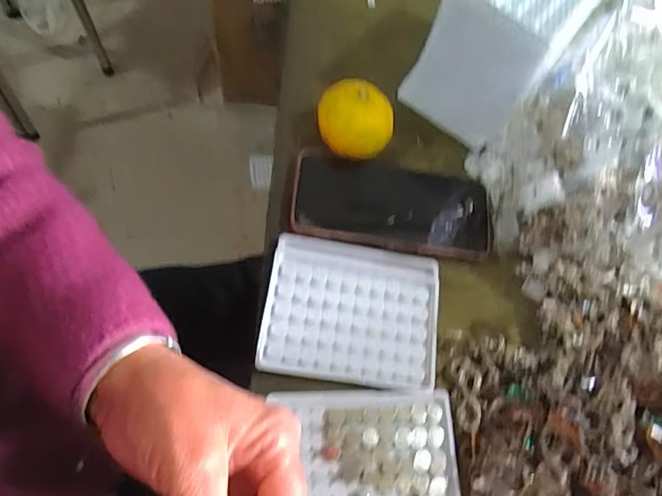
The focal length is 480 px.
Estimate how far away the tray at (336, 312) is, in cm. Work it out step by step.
Edge pixels: (263, 304), (437, 330)
Actual size ≈ 13.2 cm
Apparent size = √((437 - 263)² + (330 - 304)²) = 176 px
Distance from the camera = focal length · actual size / apparent size = 480 · 13.2 / 176 = 36.0 cm
